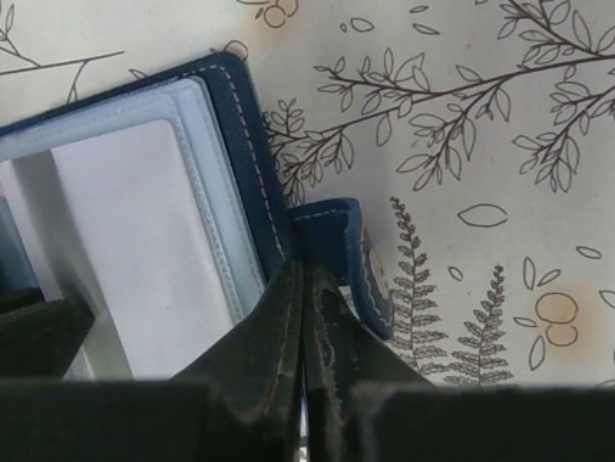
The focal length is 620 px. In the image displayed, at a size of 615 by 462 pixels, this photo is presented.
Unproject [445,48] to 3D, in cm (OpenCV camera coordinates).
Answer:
(3.0, -4.0, 13.2)

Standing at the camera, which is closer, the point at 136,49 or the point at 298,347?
the point at 298,347

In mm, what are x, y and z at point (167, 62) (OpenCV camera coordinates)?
(-35, -42, 151)

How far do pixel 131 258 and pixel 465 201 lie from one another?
8.5cm

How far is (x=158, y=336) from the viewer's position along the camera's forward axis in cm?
16.6

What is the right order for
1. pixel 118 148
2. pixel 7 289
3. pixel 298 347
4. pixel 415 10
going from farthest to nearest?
pixel 7 289 → pixel 118 148 → pixel 415 10 → pixel 298 347

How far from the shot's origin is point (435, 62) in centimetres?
13.3

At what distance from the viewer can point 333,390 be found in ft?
0.247

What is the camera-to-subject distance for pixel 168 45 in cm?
15.0

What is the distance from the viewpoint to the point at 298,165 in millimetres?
149

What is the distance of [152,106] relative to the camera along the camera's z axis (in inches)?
5.82

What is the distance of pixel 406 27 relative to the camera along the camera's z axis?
0.133 metres

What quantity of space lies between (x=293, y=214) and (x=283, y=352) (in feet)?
0.210

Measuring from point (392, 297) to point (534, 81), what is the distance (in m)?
0.059

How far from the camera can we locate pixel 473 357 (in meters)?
0.150

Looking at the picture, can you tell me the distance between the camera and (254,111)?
5.79 inches

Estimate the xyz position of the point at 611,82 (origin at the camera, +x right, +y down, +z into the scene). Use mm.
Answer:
(62, -30, 125)

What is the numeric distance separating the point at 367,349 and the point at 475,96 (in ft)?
0.221

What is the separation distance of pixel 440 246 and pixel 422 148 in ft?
0.076

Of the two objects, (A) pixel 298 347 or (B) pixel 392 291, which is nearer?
(A) pixel 298 347

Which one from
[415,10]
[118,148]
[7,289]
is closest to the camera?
[415,10]

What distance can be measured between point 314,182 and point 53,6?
8.1cm

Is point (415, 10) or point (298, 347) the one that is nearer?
point (298, 347)
